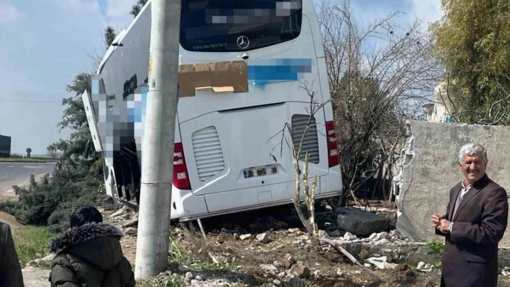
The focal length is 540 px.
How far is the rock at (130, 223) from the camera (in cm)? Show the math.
Edges: (121, 225), (137, 221)
Real size ≈ 25.8 cm
Size in the image = √((137 - 121)² + (225 - 221)²) = 16 px
Depth = focal length × real size / size in the image = 540 × 25.8 / 16 = 870.8 cm
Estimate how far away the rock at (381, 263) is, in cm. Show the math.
Edges: (365, 260), (398, 265)
Real size ≈ 37.6 cm
Size in the image = √((398 - 365)² + (265 - 260)²) = 33 px
Depth = focal length × real size / size in the image = 540 × 37.6 / 33 = 615.3 cm
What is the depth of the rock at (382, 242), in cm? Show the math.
Edges: (374, 242), (390, 241)
Real size ≈ 19.6 cm
Size in the image = √((390 - 374)² + (242 - 241)²) = 16 px
Depth = focal length × real size / size in the image = 540 × 19.6 / 16 = 661.5 cm
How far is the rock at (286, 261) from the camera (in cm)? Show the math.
Edges: (280, 266), (293, 256)
Real size ≈ 17.9 cm
Size in the image = √((293 - 280)² + (266 - 256)²) = 16 px
Depth = focal length × real size / size in the image = 540 × 17.9 / 16 = 604.1 cm
